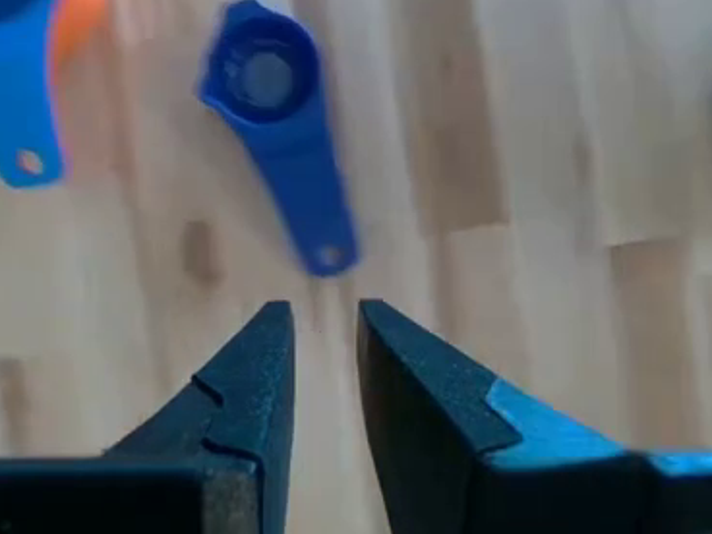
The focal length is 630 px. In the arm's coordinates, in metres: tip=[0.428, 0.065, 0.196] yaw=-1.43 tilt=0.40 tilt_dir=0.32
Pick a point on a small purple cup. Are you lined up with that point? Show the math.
Small purple cup: at (264, 72)
Spot straight below the gripper: (325, 269)
Gap right in the picture ≈ -0.029 m
Gap up in the picture ≈ 0.095 m
Picture right, in the arm's axes = (cos(yaw), sin(yaw)) = (cos(-1.43), sin(-1.43)) = (0.140, -0.990)
Picture up, in the arm's axes = (-sin(yaw), cos(yaw)) = (0.990, 0.140)
Move = gap right * picture right + gap up * picture up = -0.029 * (0.140, -0.990) + 0.095 * (0.990, 0.140) = (0.090, 0.042) m
New position = tip + move = (0.428, 0.065) + (0.090, 0.042) = (0.518, 0.107) m
Length of the move = sqrt(0.090^2 + 0.042^2) = 0.099 m
Lined up (within 0.02 m)? 0.099 >= 0.02, so no
